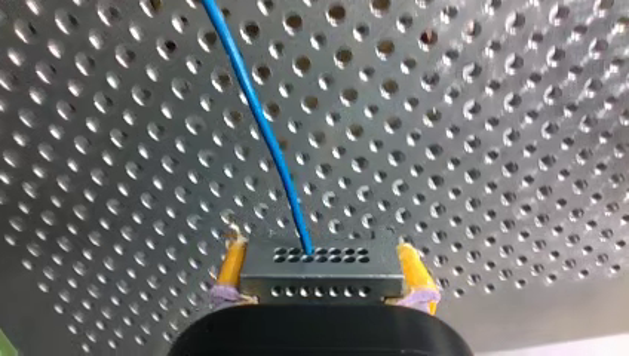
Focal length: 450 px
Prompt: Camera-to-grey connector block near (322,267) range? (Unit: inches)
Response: Around 4.4 inches.

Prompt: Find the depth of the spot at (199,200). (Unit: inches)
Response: Around 10.0 inches.

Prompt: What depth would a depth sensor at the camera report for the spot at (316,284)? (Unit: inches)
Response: Around 4.3 inches.

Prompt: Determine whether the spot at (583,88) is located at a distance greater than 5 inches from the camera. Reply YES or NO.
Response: YES.

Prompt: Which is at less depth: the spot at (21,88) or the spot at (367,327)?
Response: The spot at (367,327).

